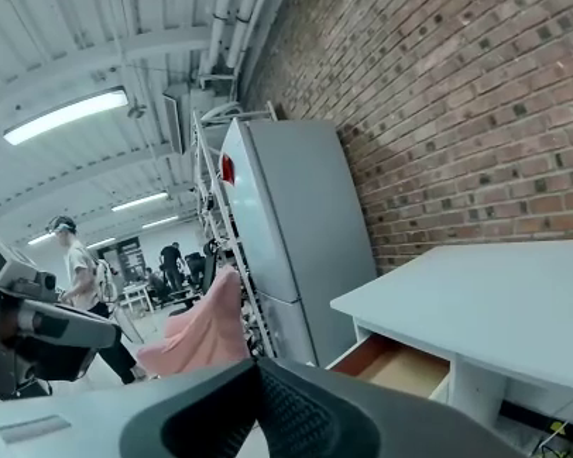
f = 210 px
range to the drawer at column 395, row 362	55.6 centimetres
range to point column 212, row 258	214.3 centimetres
range to point column 212, row 289	103.5 centimetres
